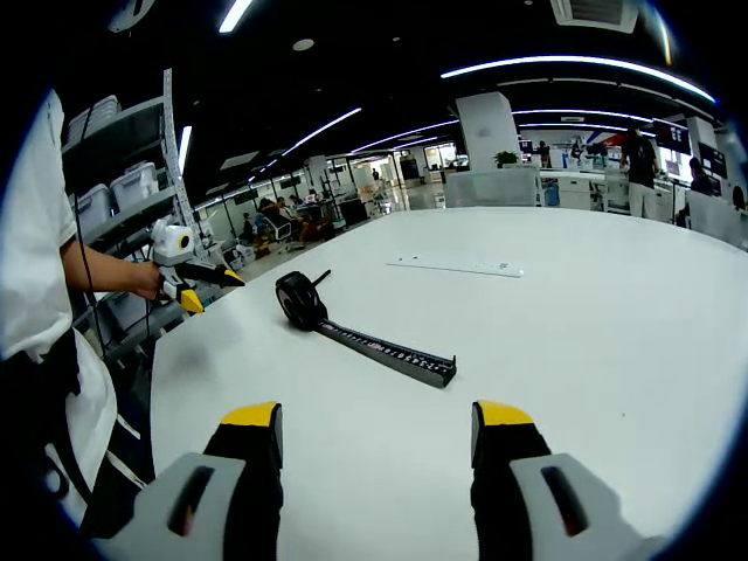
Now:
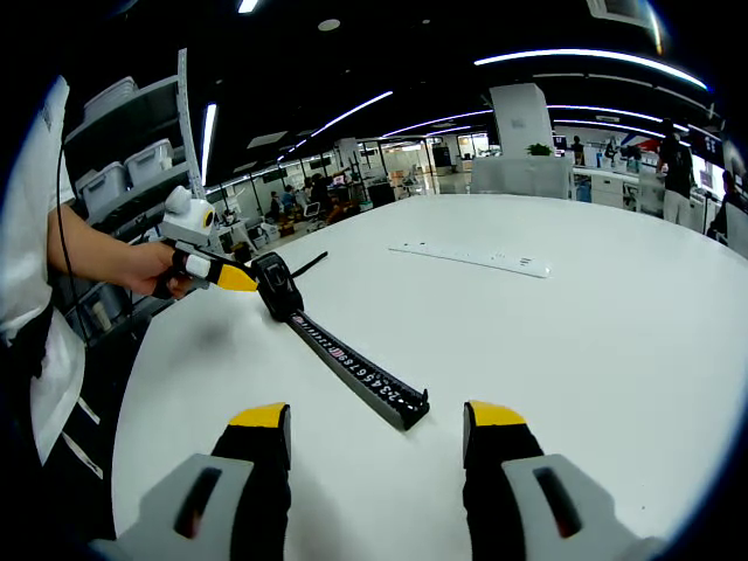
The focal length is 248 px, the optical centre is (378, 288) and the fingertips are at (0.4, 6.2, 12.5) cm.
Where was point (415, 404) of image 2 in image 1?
[448, 367]
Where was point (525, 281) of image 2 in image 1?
[506, 282]
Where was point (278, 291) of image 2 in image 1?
[308, 305]
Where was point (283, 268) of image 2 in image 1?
[309, 285]
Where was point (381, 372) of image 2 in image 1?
[416, 352]
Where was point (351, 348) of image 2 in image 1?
[385, 341]
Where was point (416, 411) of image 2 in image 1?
[449, 373]
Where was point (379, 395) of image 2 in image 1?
[421, 367]
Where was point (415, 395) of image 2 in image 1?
[446, 362]
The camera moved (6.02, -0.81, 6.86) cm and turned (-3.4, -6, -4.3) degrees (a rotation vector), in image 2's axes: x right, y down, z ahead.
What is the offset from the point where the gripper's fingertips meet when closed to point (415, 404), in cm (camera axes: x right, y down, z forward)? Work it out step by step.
Same point in image 1: (448, 367)
Lens distortion: small
Corrected for the turn = (448, 367) rotated by (3.4, 6, 4.3) degrees = (470, 360)
Parallax in x = 470 - 415 = 55 px
Pixels from centre = 470 - 378 = 92 px
Depth = (focal length * move right - pixels from centre * move ahead) / parallax = (248 * 6.02 - 92 * 6.86) / 55 = (1492.96 - 631.12) / 55 = 861.84 / 55 = 15.7 cm
Right of the camera ~ 2.6 cm
Down from the camera ~ 8.1 cm
Offset = (right, down, depth) - fingertips = (2.6, 8.1, 15.7) - (0.4, 6.2, 12.5) = (2.2, 1.9, 3.2) cm
Between the fingers? no
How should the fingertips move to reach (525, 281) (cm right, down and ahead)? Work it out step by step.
Same point in image 1: (506, 282)
Lens distortion: too large to triangulate
Estimated depth ~ 27.2 cm
Right of the camera ~ 18.4 cm
Down from the camera ~ -0.9 cm
Offset = (right, down, depth) - fingertips = (18.4, -0.9, 27.2) - (0.4, 6.2, 12.5) = (18.0, -7.1, 14.7) cm
Between the fingers? no
